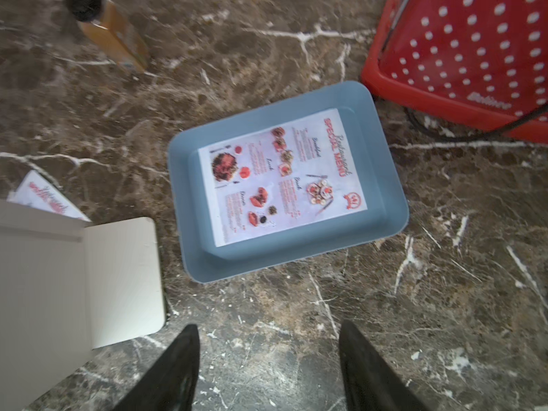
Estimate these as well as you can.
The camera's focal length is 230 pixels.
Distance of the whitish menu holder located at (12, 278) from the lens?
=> Roughly 20 cm from the viewpoint.
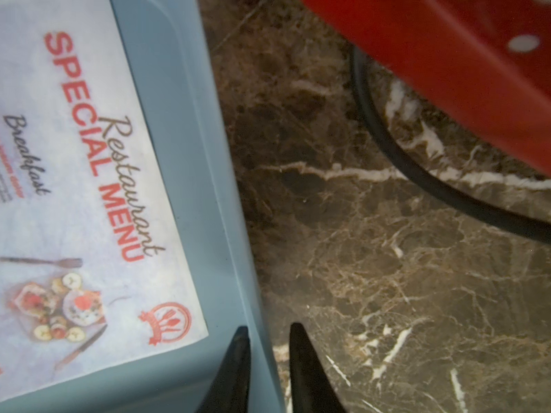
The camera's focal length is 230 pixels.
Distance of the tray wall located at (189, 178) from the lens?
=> Roughly 10 cm from the viewpoint.
